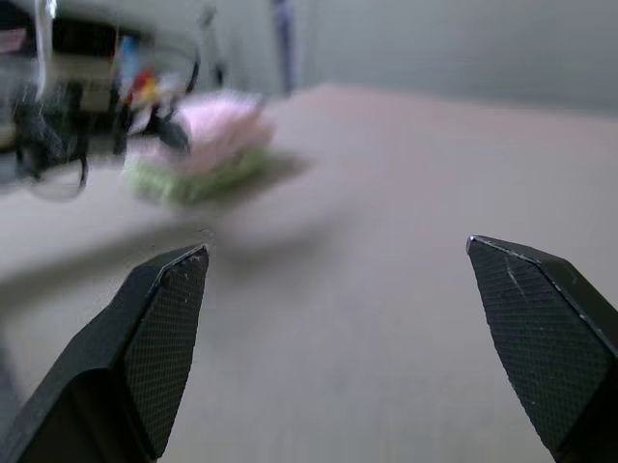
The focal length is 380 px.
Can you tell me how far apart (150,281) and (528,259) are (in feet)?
0.246

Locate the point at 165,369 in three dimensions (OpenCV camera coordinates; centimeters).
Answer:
(-2.6, 2.6, 7.2)

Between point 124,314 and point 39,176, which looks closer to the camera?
point 124,314

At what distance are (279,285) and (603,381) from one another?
0.897 feet

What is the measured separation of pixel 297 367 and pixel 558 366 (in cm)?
19.7

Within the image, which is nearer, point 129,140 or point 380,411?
point 380,411

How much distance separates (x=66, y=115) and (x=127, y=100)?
0.046m

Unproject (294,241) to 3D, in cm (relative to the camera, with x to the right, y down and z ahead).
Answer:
(-0.9, 1.1, 38.5)

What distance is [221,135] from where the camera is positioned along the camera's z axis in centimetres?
45.1

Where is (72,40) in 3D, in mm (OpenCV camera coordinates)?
(-156, -128, 254)

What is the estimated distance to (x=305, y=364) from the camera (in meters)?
0.248

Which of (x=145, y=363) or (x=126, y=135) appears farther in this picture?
(x=126, y=135)

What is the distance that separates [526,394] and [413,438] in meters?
0.144

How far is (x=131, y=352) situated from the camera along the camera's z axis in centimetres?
6.1

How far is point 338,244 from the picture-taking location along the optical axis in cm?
37.0

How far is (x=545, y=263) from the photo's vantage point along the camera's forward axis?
0.243 feet

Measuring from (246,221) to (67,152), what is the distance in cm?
19.6

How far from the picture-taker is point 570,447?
0.065 m

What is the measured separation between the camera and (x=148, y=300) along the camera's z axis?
6.8cm

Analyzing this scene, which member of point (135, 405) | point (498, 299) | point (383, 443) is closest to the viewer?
point (135, 405)

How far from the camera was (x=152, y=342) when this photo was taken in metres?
0.067

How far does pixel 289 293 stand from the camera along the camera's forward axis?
31.3cm

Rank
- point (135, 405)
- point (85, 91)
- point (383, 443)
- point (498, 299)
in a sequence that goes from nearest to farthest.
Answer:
point (135, 405) → point (498, 299) → point (383, 443) → point (85, 91)
